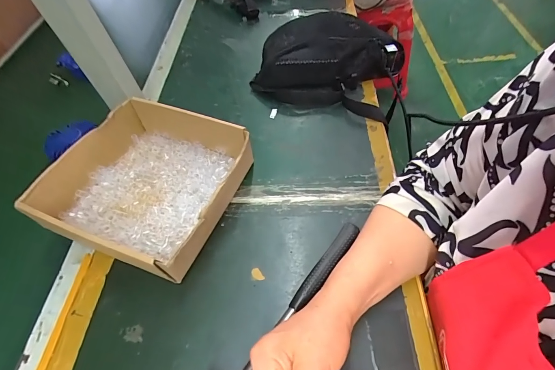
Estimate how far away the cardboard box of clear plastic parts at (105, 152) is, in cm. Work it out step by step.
Endpoints: (181, 108), (95, 250)
True span ≈ 22.1 cm
Span in pixels = √((181 − 95)² + (250 − 108)²) = 166 px
Focal length ≈ 310 px
Depth = focal length × true span ÷ span in pixels = 310 × 22.1 ÷ 166 = 41.3 cm
